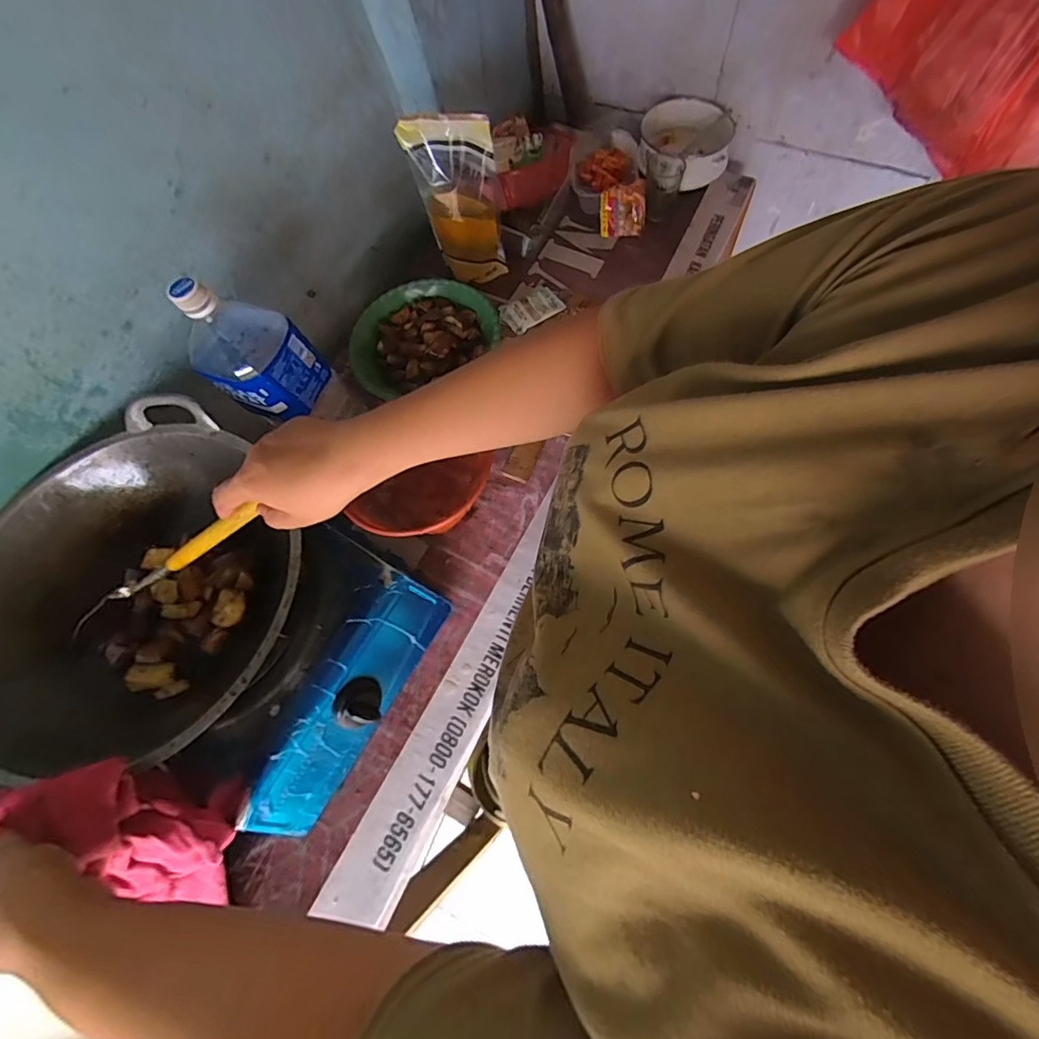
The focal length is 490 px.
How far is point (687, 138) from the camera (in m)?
0.871
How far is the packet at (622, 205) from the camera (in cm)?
87.1
